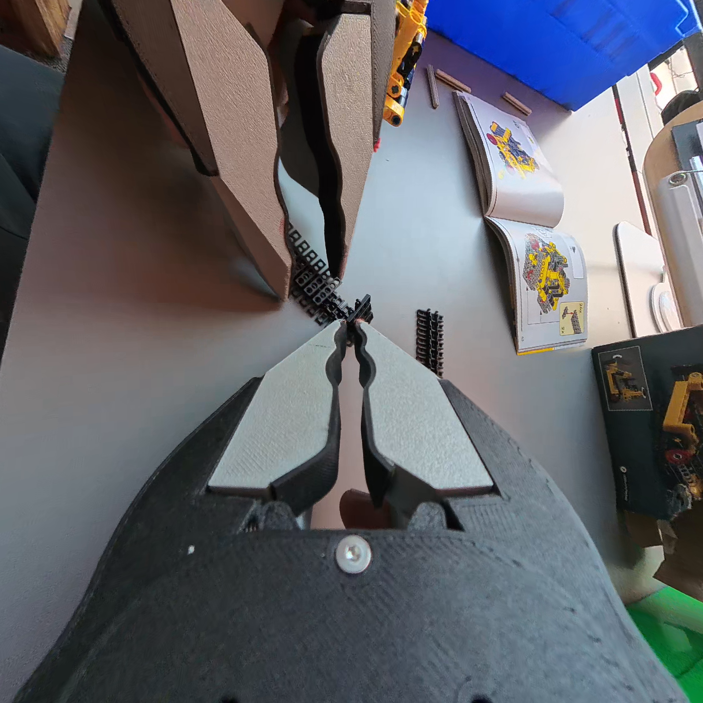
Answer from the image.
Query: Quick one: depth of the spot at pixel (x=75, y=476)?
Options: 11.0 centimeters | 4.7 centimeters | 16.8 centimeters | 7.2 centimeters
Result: 11.0 centimeters
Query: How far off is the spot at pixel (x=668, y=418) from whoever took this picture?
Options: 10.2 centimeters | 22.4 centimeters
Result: 22.4 centimeters
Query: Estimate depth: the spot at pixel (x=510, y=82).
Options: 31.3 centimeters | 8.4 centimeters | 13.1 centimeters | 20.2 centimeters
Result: 31.3 centimeters
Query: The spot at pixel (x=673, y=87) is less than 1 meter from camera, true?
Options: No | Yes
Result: No
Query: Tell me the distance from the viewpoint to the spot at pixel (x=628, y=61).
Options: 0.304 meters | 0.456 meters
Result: 0.304 meters
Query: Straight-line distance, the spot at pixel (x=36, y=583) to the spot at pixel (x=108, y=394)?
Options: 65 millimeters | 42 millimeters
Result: 65 millimeters
